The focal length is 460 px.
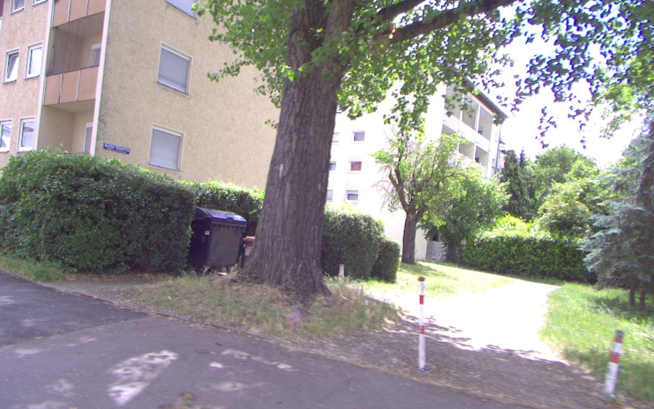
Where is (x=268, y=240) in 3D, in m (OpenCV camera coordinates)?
(-0.90, 0.53, 7.11)

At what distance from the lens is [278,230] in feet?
23.2

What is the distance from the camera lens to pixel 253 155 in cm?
2061

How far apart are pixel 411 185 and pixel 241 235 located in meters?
12.9

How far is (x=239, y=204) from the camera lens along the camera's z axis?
1217 centimetres

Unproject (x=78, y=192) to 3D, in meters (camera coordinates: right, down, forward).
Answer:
(-4.21, -0.19, 7.74)

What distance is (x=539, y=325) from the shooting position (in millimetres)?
9595

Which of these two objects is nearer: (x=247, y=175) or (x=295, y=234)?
(x=295, y=234)

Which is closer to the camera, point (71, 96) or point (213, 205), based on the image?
point (213, 205)

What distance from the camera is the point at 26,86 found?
1792cm

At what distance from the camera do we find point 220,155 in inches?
744

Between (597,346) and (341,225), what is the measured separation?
6.97 meters

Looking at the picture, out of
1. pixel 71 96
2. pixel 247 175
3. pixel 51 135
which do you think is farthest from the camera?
pixel 247 175

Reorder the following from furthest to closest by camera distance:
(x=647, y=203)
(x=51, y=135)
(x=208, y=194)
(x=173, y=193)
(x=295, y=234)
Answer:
(x=51, y=135) > (x=647, y=203) > (x=208, y=194) > (x=173, y=193) > (x=295, y=234)

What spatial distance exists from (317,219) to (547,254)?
2470 cm

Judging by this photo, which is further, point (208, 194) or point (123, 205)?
point (208, 194)

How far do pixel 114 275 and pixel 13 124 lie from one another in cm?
1383

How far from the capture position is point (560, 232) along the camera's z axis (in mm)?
28231

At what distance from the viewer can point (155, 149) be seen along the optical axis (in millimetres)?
16429

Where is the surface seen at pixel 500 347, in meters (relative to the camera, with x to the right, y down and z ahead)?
(2.54, 2.02, 6.77)

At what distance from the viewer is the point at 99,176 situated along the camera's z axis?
27.0 ft

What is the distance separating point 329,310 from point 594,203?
2532cm

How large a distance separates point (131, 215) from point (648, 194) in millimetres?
13862
